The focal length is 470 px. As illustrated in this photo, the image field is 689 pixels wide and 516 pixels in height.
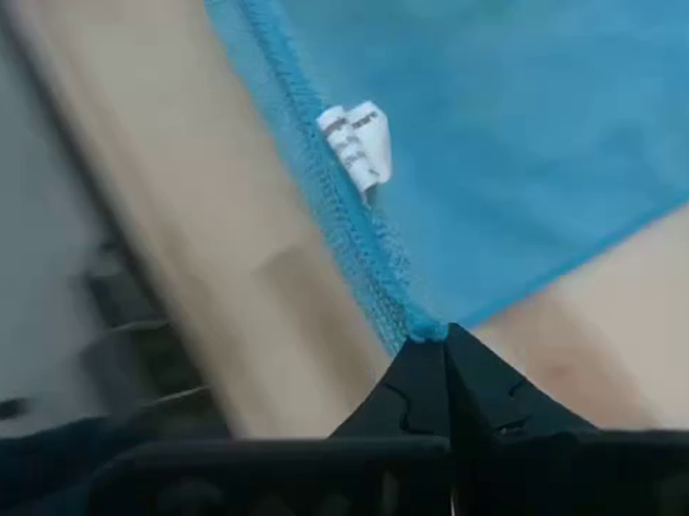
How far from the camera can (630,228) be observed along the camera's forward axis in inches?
8.32

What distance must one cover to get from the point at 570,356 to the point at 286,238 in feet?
0.54

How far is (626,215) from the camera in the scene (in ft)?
0.70

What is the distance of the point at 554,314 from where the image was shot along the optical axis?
0.716 feet

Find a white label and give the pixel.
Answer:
[356,144]

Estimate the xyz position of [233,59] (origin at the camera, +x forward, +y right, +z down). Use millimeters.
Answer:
(296, -69, -124)

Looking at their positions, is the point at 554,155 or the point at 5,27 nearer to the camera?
the point at 554,155

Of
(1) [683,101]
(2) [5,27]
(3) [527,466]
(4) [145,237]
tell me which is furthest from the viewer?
(2) [5,27]

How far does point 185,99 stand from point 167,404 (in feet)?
0.62

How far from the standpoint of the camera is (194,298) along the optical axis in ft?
0.93

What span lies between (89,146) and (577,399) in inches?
13.11

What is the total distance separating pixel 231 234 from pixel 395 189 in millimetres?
101

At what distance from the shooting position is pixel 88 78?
0.33 metres

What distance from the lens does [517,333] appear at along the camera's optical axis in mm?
223

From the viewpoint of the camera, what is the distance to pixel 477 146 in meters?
0.24

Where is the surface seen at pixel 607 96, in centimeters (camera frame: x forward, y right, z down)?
(22.2, 13.3, -8.2)

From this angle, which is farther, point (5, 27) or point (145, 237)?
point (5, 27)

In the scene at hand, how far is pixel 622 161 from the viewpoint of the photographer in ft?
0.71
